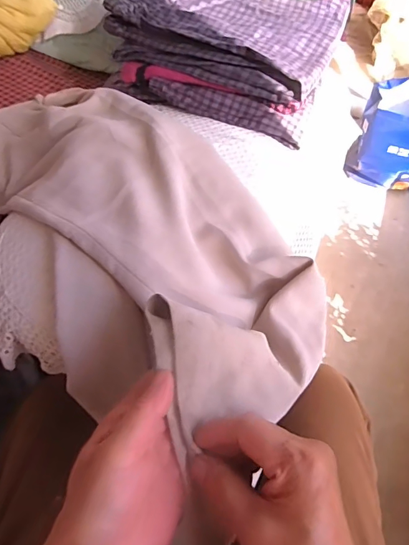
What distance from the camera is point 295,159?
138.0cm

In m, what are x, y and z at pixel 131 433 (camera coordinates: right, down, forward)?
(-0.043, 0.095, 0.278)

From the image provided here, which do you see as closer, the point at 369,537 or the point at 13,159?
the point at 369,537

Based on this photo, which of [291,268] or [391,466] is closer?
[291,268]

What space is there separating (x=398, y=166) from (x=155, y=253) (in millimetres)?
1071

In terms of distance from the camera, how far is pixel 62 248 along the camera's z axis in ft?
1.383

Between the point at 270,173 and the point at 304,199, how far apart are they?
0.142 m

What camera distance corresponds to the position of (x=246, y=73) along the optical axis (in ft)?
1.695

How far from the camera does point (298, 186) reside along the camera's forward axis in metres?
1.331

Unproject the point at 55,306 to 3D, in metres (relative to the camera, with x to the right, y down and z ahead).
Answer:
(-0.132, 0.028, 0.399)

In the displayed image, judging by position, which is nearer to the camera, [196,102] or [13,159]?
[196,102]

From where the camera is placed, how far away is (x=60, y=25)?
2.720ft

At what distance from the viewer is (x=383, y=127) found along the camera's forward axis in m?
1.152

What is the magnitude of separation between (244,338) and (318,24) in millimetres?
491

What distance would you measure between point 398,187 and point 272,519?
4.112 ft

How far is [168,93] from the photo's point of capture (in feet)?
1.829

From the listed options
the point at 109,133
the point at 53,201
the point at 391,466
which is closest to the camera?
the point at 53,201

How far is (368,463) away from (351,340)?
23.05 inches

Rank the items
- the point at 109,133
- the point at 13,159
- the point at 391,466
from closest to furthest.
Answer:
the point at 109,133, the point at 13,159, the point at 391,466

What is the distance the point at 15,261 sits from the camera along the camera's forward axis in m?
0.448

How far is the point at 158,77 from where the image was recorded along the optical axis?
56.2 centimetres

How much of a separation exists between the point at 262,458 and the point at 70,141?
42.6cm

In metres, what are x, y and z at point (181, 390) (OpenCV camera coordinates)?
(-0.015, 0.079, 0.310)
